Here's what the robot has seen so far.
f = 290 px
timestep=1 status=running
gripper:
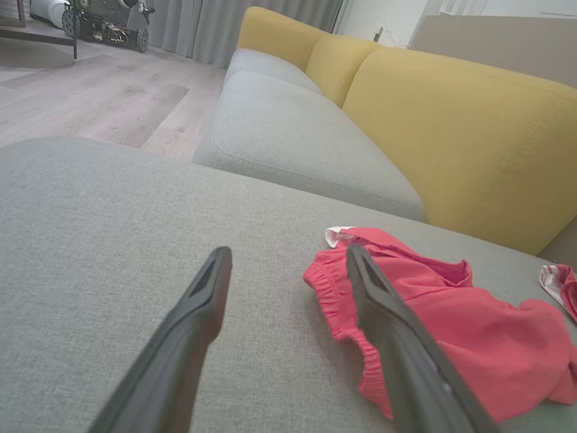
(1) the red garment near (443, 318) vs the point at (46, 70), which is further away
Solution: The point at (46, 70).
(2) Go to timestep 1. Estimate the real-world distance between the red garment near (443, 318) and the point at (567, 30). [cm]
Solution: 114.1cm.
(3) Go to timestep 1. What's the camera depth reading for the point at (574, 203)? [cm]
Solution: 66.0cm.
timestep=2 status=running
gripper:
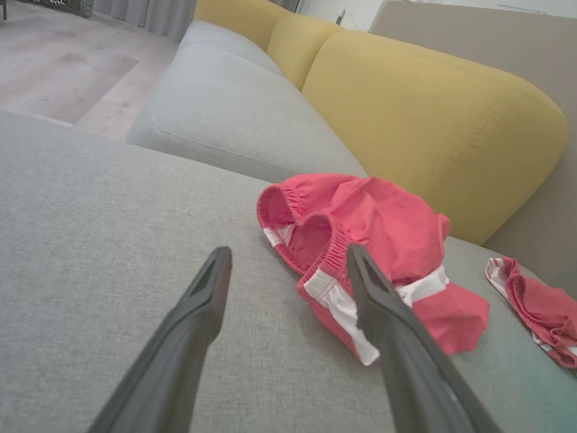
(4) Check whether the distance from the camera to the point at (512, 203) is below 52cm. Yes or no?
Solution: No.
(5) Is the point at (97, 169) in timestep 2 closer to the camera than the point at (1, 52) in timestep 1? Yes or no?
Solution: Yes.
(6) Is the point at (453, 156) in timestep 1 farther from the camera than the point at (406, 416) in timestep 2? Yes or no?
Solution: Yes.
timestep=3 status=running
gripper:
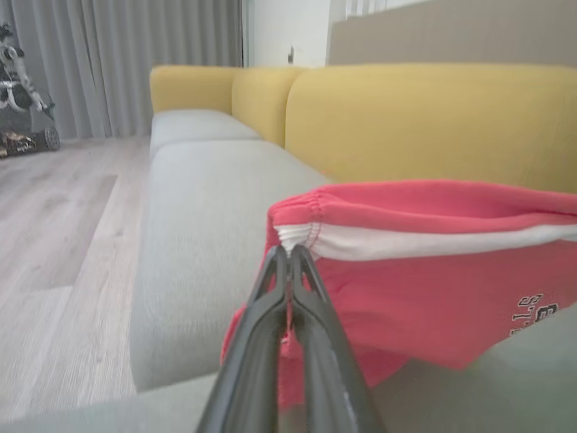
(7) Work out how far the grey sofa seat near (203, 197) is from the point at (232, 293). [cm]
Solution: 33.5cm.
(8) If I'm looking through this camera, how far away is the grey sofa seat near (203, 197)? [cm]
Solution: 69.6cm.
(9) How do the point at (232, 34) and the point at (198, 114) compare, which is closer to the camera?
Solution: The point at (198, 114).
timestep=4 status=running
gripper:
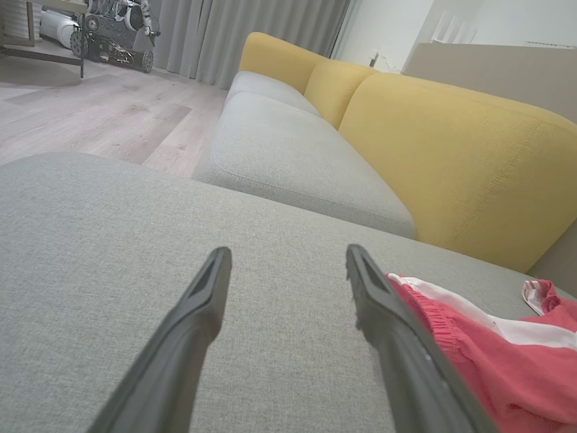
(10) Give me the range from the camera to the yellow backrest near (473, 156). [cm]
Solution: 69.4cm.
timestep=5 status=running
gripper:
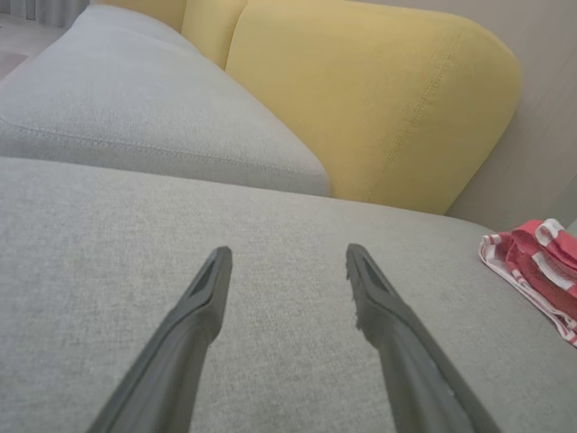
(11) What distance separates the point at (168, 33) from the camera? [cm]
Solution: 164.0cm.
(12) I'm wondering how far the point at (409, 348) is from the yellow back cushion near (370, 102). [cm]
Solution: 59.9cm.
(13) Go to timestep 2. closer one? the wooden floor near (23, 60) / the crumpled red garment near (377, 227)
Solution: The crumpled red garment.
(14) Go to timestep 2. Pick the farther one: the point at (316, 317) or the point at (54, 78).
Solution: The point at (54, 78).
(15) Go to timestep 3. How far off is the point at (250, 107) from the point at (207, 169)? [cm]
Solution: 111.6cm.
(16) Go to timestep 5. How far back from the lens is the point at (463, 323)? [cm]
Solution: 21.7cm.
